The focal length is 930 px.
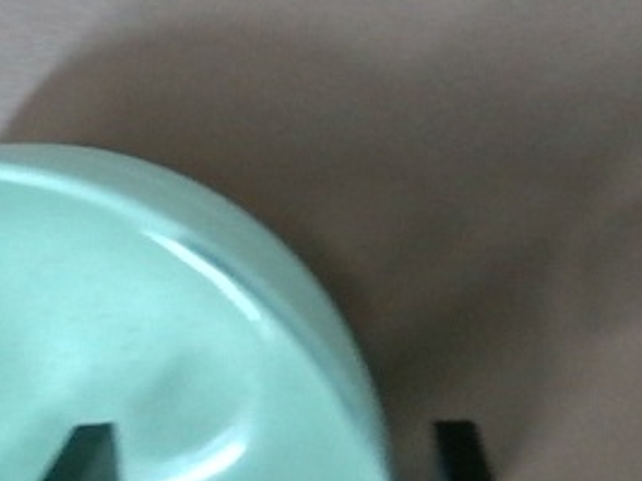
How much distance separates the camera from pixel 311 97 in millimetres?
194

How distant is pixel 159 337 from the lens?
8.26 inches

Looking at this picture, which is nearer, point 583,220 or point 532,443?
point 583,220

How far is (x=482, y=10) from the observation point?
180 mm

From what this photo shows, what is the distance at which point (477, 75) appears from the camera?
186 millimetres

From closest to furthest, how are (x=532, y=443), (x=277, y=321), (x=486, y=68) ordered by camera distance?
(x=277, y=321) < (x=486, y=68) < (x=532, y=443)

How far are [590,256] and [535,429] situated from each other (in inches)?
1.72

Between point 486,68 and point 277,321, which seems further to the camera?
point 486,68

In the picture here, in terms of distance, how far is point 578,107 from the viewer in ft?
0.606

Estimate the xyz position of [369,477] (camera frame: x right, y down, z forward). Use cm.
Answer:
(0.8, 4.0, 16.4)

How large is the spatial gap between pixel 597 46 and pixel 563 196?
1.26 inches

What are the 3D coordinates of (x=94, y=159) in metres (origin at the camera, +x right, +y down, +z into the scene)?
(-0.042, -0.015, 0.173)

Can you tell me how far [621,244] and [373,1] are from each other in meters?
0.072

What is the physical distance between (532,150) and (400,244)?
0.115 feet

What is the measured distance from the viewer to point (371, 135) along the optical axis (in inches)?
7.67

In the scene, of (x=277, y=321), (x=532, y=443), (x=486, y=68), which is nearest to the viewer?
(x=277, y=321)

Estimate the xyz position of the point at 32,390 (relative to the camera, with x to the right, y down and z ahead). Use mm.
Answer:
(-64, 33, 213)

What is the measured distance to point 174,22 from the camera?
7.55 inches

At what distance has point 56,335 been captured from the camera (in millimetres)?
211

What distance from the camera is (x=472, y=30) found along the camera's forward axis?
0.182 m

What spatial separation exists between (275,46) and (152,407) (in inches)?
3.40

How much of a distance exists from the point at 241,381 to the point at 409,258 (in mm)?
46
